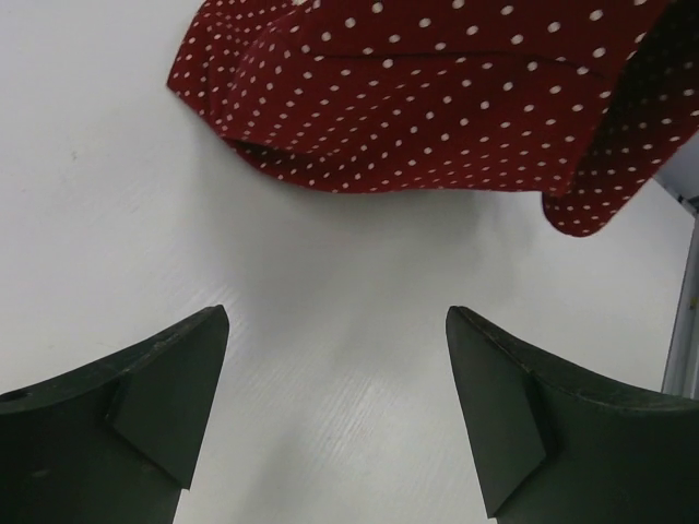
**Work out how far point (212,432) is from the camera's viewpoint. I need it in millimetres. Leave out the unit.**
250

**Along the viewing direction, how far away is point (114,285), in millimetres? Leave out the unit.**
256

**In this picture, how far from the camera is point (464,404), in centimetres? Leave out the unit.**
13.2

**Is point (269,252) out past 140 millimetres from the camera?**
Yes.

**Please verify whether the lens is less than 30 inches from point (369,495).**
Yes.

